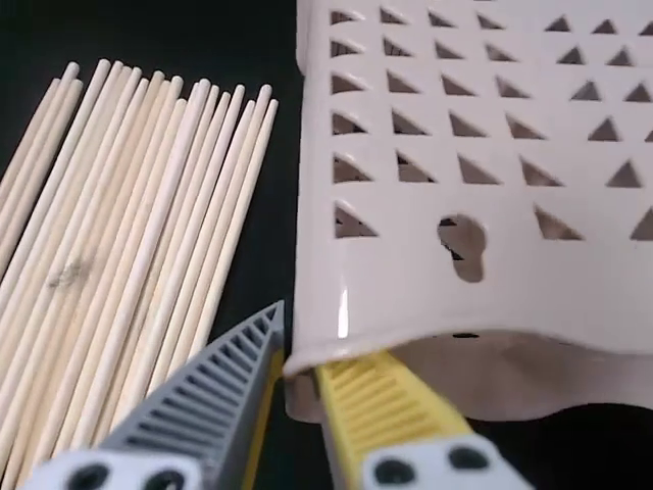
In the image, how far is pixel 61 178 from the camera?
0.719 ft

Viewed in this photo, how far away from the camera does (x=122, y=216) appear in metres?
0.209

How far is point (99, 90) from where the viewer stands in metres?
0.241

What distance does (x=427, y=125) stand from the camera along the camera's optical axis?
15.2cm

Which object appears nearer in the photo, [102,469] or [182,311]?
[102,469]

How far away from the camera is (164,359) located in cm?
17.9

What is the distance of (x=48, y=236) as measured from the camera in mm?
206

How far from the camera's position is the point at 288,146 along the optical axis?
0.741ft

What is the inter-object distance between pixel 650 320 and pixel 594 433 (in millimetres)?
82

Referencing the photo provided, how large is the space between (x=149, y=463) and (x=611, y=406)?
0.559 ft

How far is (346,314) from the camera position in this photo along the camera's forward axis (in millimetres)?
118

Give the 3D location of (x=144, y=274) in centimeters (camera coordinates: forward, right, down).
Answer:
(19.6, -7.2, 1.5)

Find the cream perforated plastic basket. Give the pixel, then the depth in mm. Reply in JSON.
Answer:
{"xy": [408, 287], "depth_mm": 120}

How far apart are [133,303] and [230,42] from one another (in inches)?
5.97

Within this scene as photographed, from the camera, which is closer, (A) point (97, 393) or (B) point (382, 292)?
(B) point (382, 292)

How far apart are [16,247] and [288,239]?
0.394 ft

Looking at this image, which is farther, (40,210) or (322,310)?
(40,210)

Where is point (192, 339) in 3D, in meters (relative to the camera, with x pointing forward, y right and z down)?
(0.183, -0.048, 0.039)
